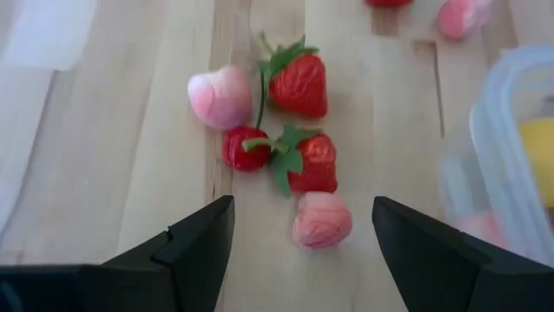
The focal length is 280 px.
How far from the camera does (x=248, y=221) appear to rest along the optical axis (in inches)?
5.73

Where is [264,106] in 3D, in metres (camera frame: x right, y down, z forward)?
(-0.009, -0.030, 0.163)

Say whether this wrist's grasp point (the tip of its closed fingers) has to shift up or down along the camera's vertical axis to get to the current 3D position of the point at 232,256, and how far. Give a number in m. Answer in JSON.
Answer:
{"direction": "down", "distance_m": 0.030}

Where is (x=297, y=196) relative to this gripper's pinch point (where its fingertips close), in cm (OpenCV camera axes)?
(0.0, 0.1, 4.1)

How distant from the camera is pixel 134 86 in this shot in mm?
162

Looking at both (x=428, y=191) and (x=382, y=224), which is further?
(x=428, y=191)

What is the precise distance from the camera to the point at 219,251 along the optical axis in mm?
86

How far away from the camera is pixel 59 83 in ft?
0.523

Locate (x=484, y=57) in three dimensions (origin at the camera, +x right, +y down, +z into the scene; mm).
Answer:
(135, -66, 182)

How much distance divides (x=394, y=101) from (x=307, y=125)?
0.056m

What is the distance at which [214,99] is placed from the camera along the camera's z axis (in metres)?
0.134

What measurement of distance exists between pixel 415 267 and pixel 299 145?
7.1 cm

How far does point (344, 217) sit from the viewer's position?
13.0 cm

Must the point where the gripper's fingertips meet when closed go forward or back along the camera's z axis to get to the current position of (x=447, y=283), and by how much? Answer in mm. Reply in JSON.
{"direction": "back", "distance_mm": 43}

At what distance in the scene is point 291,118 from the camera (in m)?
0.162

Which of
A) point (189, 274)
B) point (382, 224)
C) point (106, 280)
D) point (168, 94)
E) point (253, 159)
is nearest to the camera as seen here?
point (106, 280)

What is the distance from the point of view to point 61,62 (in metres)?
0.163

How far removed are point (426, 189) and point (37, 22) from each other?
0.822ft

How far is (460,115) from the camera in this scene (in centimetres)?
17.0

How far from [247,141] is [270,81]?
39 mm

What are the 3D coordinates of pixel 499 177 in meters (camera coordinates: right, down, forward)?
(0.069, 0.006, 0.087)

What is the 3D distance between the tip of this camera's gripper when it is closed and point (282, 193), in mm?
42

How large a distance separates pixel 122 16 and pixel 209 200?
0.425ft

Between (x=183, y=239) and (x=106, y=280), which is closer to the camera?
(x=106, y=280)

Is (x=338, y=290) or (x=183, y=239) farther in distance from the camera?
(x=338, y=290)

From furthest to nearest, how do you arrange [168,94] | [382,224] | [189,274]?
[168,94], [382,224], [189,274]
